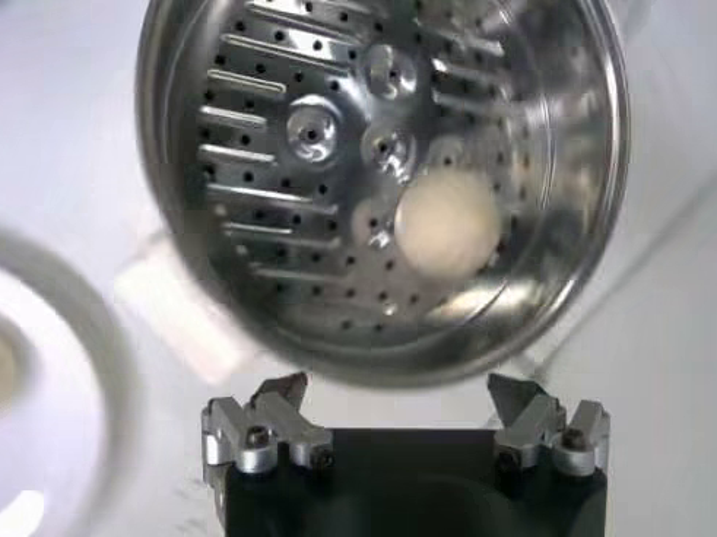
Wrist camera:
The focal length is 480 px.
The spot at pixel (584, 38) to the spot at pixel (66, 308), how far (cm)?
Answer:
46.0
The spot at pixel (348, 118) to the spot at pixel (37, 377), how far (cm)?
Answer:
33.5
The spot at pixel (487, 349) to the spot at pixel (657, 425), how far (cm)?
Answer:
47.7
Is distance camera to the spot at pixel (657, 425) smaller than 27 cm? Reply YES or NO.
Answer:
NO
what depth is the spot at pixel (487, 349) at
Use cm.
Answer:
29.7
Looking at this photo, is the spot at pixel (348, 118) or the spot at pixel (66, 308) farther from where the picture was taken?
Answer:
spot at pixel (66, 308)
